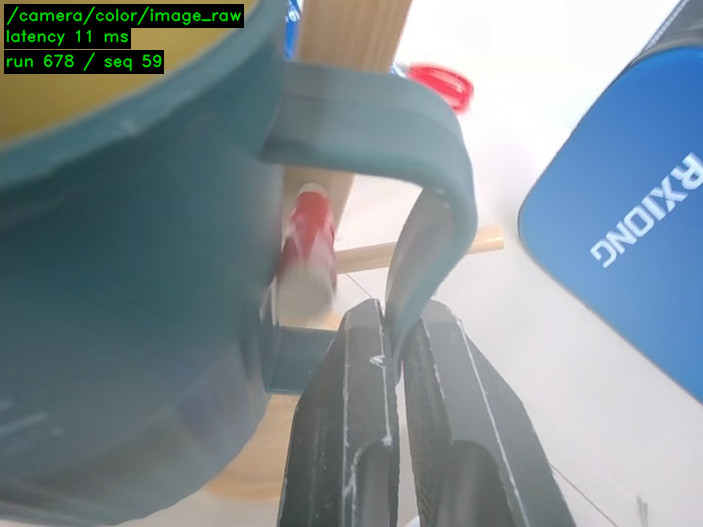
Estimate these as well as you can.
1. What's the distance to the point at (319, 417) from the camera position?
62 mm.
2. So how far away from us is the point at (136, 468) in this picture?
79 mm.
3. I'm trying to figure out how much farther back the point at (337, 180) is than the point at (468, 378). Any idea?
53 mm.
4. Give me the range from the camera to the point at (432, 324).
77 mm.
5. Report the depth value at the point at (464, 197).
59 mm.
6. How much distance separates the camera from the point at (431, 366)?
69 mm.
